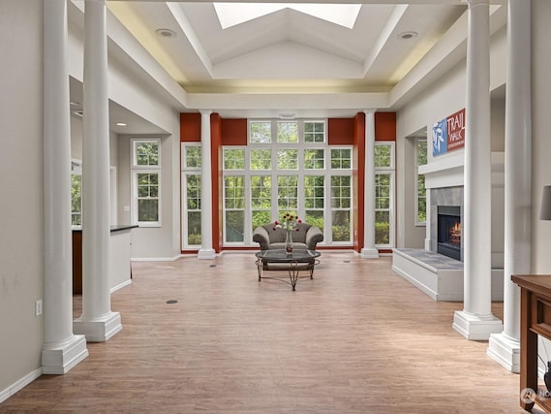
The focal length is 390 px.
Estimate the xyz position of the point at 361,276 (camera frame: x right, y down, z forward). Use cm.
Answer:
(150, 121, 666)

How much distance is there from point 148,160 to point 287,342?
21.6 ft

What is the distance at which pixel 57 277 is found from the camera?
3.10 meters

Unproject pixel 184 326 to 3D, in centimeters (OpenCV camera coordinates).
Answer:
(-95, 125, 408)

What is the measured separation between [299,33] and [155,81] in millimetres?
3090

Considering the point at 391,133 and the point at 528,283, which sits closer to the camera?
the point at 528,283

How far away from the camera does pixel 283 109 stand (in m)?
8.76

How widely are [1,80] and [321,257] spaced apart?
7125 millimetres

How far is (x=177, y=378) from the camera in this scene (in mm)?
2874

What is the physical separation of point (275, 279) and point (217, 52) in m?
4.68

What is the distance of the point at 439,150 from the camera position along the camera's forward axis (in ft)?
21.4

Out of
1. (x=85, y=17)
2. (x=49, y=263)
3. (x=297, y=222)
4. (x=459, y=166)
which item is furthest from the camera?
(x=297, y=222)

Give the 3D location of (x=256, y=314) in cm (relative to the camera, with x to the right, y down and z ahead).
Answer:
(-22, 124, 447)

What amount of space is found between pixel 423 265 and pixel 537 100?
10.3 feet

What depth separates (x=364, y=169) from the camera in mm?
9067

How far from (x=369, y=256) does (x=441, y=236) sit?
244 centimetres

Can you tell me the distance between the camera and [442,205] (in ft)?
21.2

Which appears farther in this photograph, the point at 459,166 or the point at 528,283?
the point at 459,166

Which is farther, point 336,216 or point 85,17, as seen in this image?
point 336,216

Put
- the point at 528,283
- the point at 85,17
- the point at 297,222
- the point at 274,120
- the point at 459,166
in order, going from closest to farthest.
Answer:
1. the point at 528,283
2. the point at 85,17
3. the point at 459,166
4. the point at 297,222
5. the point at 274,120

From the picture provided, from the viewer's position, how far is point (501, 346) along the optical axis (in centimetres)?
305

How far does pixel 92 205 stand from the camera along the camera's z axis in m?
3.68

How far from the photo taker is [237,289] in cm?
575
